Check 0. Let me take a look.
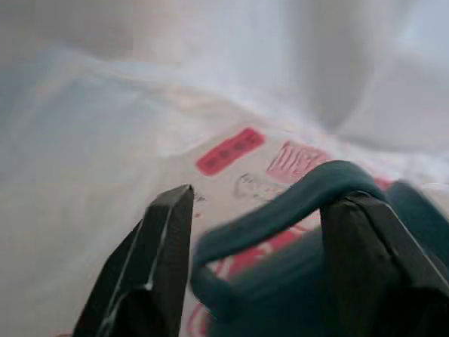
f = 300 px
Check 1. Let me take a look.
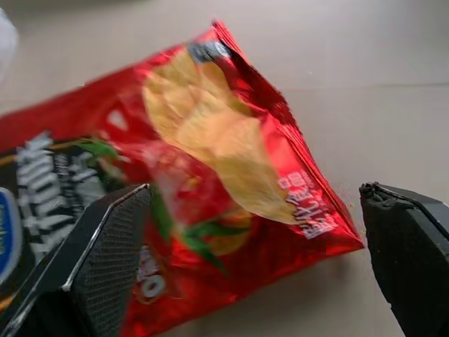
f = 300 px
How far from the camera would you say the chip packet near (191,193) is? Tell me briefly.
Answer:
It's about 12.1cm away.
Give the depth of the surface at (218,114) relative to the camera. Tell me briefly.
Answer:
Looks like 13.8cm.
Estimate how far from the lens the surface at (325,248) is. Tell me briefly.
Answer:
That's 10.4cm.
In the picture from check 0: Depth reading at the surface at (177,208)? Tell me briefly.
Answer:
Close to 7.9cm.
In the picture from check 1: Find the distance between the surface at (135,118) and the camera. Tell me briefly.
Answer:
It's about 14.1cm away.
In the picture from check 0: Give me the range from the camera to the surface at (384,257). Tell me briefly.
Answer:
6.1cm.
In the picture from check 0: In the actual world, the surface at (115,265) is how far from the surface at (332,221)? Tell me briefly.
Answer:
Close to 5.7cm.
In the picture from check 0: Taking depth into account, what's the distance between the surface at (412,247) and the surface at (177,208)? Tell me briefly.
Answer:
Looks like 5.5cm.
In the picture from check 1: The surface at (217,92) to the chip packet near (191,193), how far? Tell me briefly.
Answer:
About 5.3cm.
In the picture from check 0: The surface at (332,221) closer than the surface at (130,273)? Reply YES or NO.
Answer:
NO
